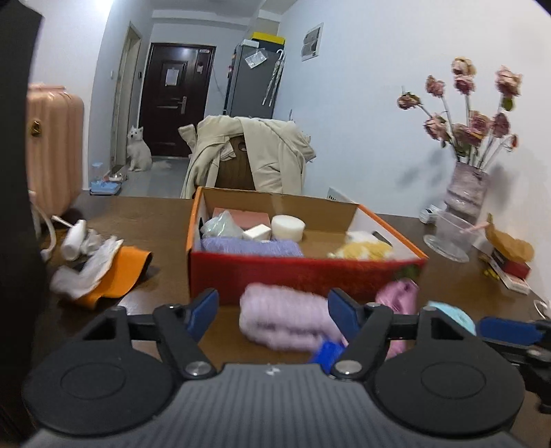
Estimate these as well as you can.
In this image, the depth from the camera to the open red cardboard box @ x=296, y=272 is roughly 0.277 m.
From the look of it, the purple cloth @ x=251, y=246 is 0.331 m from the camera.
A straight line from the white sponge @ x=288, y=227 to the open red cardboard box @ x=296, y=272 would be 0.173 m long.
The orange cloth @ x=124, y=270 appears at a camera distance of 0.275 m.
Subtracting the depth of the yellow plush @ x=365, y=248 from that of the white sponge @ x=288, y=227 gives 0.079 m.
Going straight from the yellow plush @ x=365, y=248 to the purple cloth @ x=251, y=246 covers 0.166 m.
